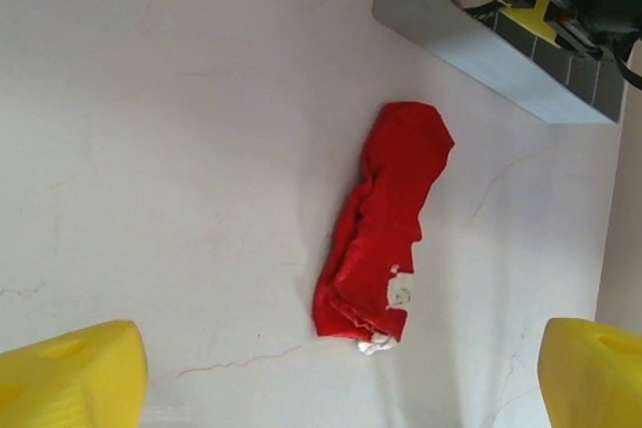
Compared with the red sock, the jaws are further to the left in the image.
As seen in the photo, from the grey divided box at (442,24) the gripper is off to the left.
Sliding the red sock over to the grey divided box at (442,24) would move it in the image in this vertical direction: up.
